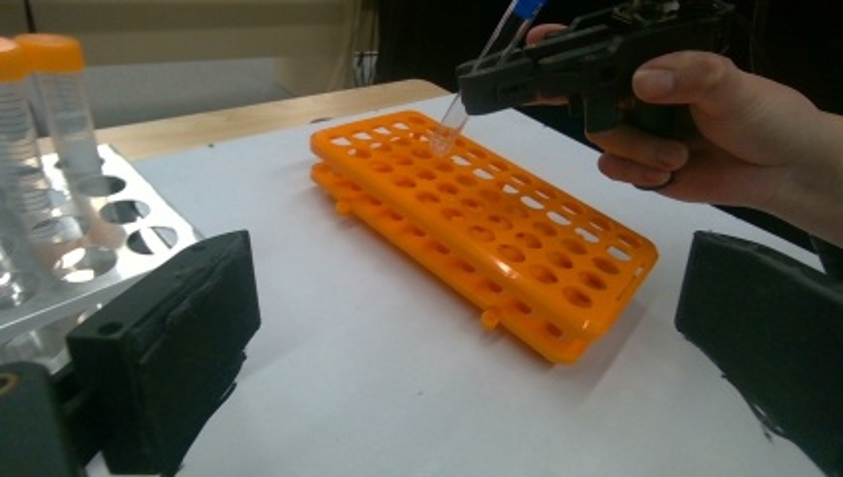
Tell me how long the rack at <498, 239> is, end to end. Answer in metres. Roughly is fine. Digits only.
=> 0.24
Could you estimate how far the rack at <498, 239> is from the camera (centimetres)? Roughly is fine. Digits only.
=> 27
